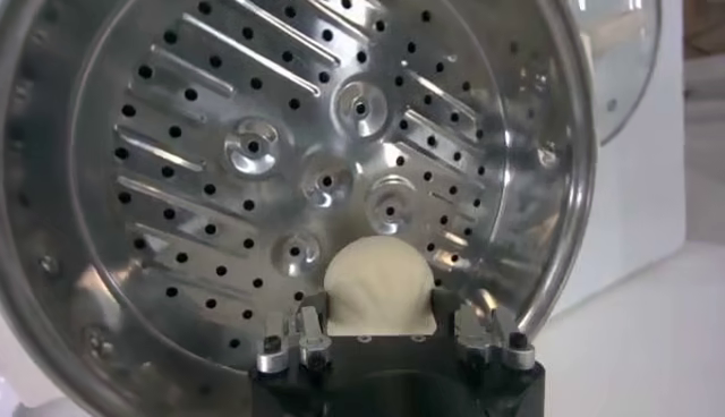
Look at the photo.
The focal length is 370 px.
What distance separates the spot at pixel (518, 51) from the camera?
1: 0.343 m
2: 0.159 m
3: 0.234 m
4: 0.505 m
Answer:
3
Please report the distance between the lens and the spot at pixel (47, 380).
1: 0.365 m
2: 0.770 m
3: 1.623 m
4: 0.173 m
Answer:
4
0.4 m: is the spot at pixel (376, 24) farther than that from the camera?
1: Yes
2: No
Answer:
2
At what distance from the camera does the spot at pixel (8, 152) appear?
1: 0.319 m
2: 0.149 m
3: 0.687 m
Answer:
2
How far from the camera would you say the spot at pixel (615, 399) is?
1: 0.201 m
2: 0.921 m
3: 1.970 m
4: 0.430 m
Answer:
4
